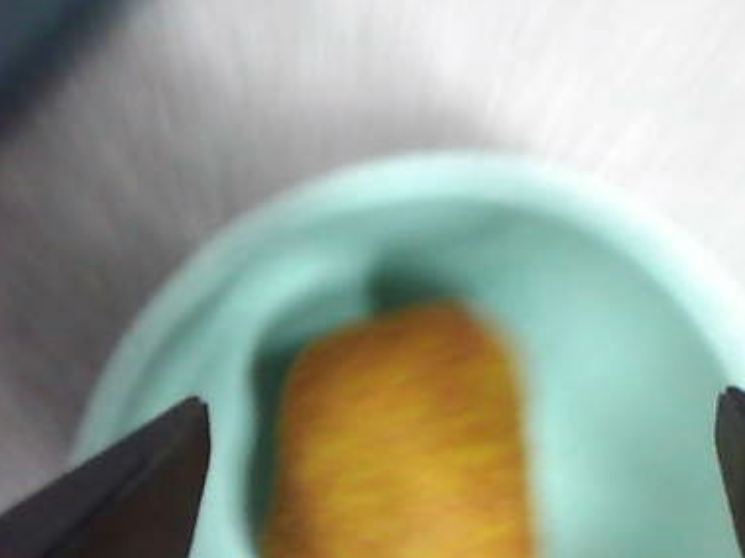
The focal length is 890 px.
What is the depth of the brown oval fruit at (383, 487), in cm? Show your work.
Physical size ≈ 4.5 cm
Opposite edges: (274, 487), (527, 487)
Apparent size = 527 − 274 = 253 px
Distance = focal length × physical size / apparent size = 890 × 4.5 / 253 = 15.8 cm
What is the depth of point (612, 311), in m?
0.18
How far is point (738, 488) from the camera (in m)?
0.11
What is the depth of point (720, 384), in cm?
16.3
